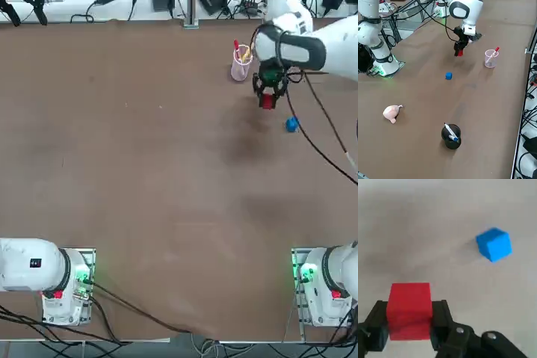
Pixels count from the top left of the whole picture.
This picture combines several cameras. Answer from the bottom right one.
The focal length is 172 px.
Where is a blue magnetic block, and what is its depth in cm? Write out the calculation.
Location: (494, 244)
Opposite edges: (479, 252), (509, 237)
Apparent span = sqrt((509 - 479)^2 + (252 - 237)^2) = 34 px
Actual span ≈ 5.3 cm
Depth = focal length * actual span / apparent span = 172 * 5.3 / 34 = 26.8 cm
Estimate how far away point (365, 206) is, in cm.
22.4
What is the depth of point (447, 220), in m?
0.255
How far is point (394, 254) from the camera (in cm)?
25.8
